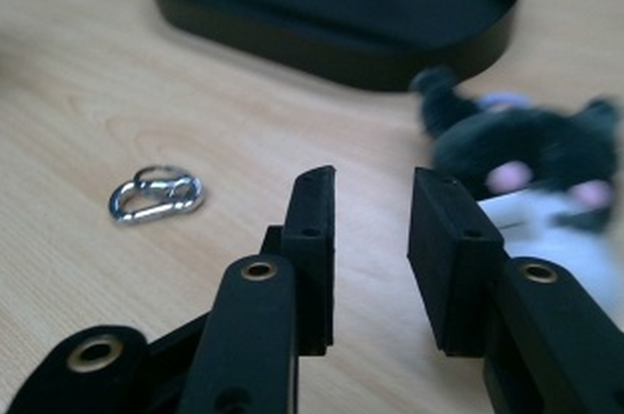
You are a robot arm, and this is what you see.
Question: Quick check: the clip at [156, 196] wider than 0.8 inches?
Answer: Yes

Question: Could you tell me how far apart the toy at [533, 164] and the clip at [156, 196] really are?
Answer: Approximately 6.9 inches

